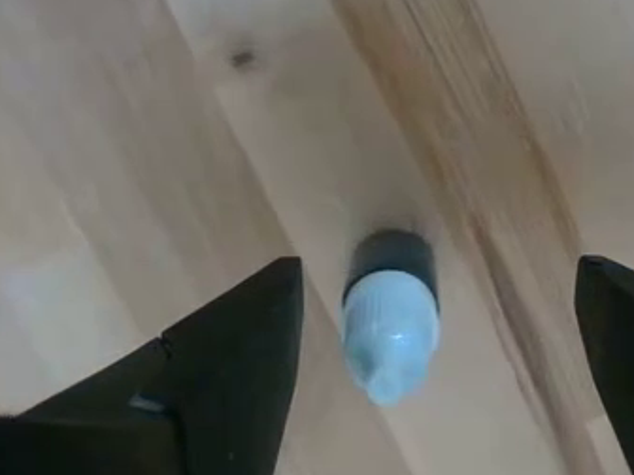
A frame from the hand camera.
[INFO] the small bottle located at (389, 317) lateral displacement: Left: 0.4 inches.
